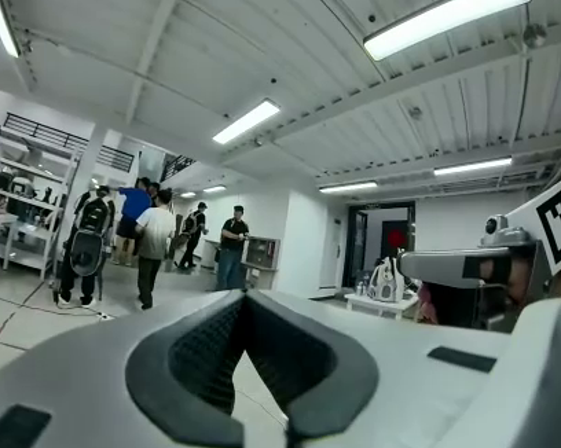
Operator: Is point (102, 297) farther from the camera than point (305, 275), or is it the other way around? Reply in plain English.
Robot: Ranking point (102, 297) and point (305, 275) by depth, the farther comes out as point (305, 275).
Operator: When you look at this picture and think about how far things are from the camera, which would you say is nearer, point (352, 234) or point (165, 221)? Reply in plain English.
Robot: Between point (352, 234) and point (165, 221), the one closer to the camera is point (165, 221).
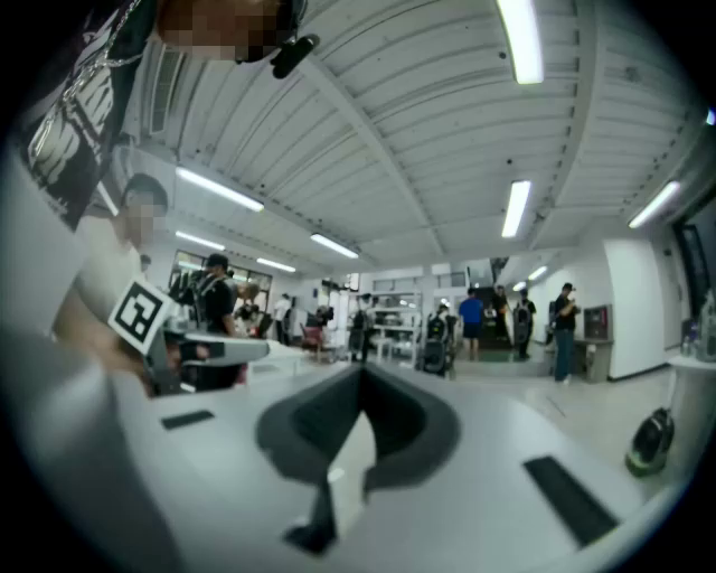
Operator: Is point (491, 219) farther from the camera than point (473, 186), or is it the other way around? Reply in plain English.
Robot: Ranking point (491, 219) and point (473, 186) by depth, the farther comes out as point (491, 219).
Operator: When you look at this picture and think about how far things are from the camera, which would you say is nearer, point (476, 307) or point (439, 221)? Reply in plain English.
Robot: Between point (476, 307) and point (439, 221), the one closer to the camera is point (439, 221).
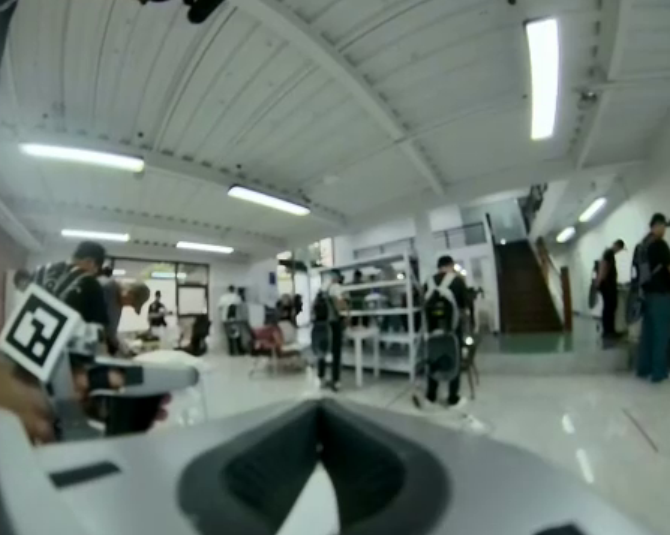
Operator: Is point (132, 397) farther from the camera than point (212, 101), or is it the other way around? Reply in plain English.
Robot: Ranking point (132, 397) and point (212, 101) by depth, the farther comes out as point (212, 101).
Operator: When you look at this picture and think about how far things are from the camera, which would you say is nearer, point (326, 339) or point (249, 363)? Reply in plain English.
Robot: Between point (326, 339) and point (249, 363), the one closer to the camera is point (326, 339).
